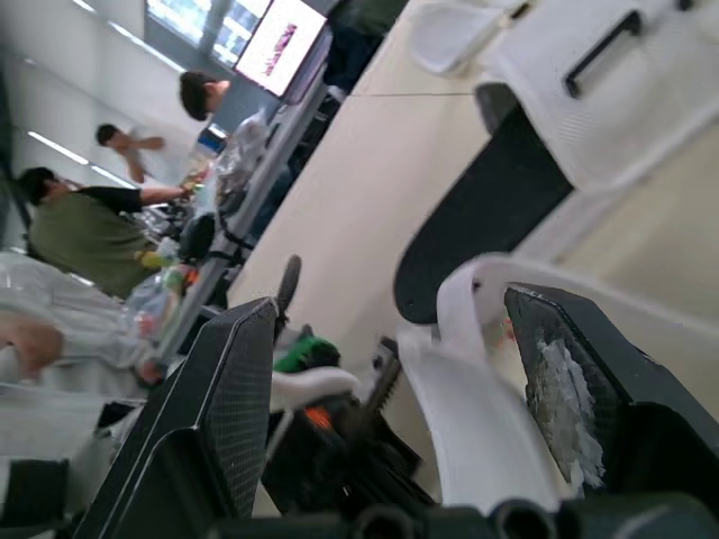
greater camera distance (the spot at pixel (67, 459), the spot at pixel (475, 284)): the spot at pixel (67, 459)
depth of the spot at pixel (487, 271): 16cm
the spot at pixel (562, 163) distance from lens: 16cm
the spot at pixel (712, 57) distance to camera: 14cm
